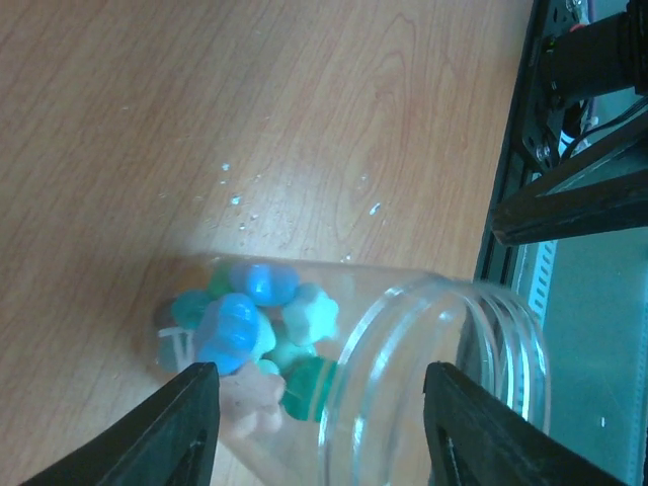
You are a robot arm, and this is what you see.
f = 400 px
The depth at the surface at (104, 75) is 0.147 m.
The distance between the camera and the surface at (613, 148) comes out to 0.117 m.
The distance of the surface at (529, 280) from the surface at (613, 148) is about 0.265 m.
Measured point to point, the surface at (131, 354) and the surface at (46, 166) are 0.074 m apart.
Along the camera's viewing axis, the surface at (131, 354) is 0.150 m out.
